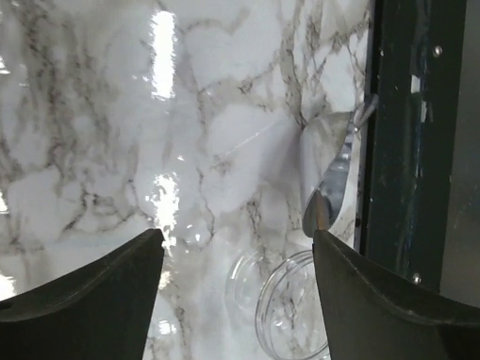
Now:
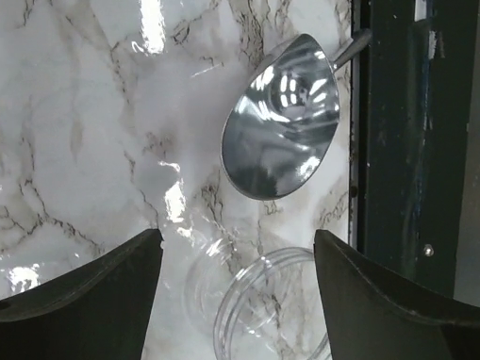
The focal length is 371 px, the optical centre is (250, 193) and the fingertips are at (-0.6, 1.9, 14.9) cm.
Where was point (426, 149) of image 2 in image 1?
[417, 193]
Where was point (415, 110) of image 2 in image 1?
[409, 161]
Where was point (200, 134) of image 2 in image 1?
[250, 160]
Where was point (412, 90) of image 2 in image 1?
[407, 144]
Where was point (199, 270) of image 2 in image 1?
[238, 268]
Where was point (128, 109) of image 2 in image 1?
[204, 136]
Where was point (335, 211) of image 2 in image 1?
[344, 234]
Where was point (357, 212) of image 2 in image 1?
[360, 240]
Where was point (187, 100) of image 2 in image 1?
[244, 134]
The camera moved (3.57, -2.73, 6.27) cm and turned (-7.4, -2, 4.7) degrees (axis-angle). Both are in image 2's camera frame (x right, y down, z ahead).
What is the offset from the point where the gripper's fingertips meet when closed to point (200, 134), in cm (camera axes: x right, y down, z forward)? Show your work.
In image 1: (250, 160)
Lens distortion: small
Corrected for the turn = (250, 160) rotated by (7.4, 2, -4.7) degrees = (258, 110)
Parallax in x = 258 − 200 = 58 px
Pixels from centre = 258 − 250 = 8 px
Depth = (focal length × move right − pixels from centre × move ahead) / parallax = (371 × 3.57 − 8 × 6.27) / 58 = (1324.47 − 50.16) / 58 = 1274.31 / 58 = 22.0 cm
Right of the camera = (x − centre x) × depth / focal length = (200 − 250) × 22.0 / 371 = -3.0 cm
Down from the camera = (y − centre y) × depth / focal length = (134 − 193) × 22.0 / 371 = -3.5 cm
From the fingertips = (right, down, depth) − fingertips = (-3.0, -3.5, 22.0) − (-0.6, 1.9, 14.9) = (-2.4, -5.4, 7.1) cm
If I closed now, would that point be between the fingertips? no
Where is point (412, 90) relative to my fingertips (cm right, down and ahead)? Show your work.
In image 1: (407, 144)
Lens distortion: small, but the shift is too small to rely on once the turn is undone
Depth ≈ 29.3 cm
Right of the camera = (x − centre x) × depth / focal length = (412 − 250) × 29.3 / 371 = 12.8 cm
Down from the camera = (y − centre y) × depth / focal length = (90 − 193) × 29.3 / 371 = -8.1 cm
From the fingertips = (right, down, depth) − fingertips = (12.8, -8.1, 29.3) − (-0.6, 1.9, 14.9) = (13.4, -10.0, 14.4) cm
If I closed now, would that point be between the fingertips? no
